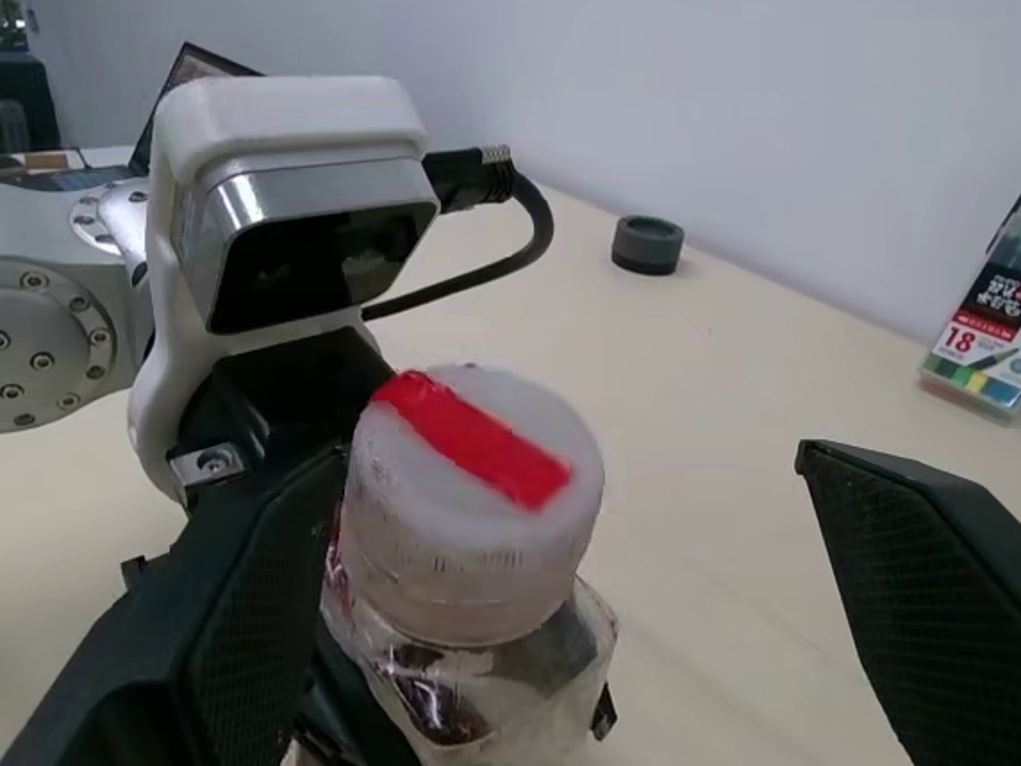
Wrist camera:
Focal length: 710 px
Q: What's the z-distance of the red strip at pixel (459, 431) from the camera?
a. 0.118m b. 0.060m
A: a
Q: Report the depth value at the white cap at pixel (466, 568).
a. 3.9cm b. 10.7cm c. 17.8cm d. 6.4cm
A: b
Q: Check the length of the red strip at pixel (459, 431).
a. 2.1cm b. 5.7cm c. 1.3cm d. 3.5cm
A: d
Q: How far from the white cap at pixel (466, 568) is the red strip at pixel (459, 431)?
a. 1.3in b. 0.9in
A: b
